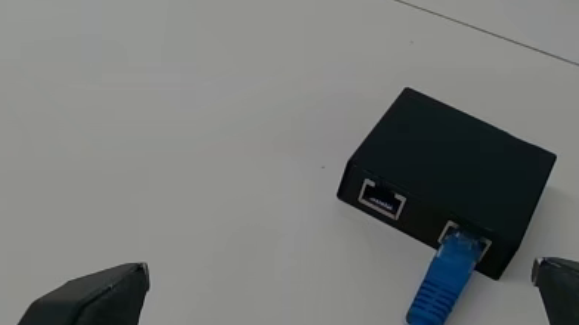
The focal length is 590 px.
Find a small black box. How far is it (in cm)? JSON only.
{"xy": [433, 169], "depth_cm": 18.4}
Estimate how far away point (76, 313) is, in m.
0.07
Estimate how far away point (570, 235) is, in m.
0.19
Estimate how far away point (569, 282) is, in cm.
9.1
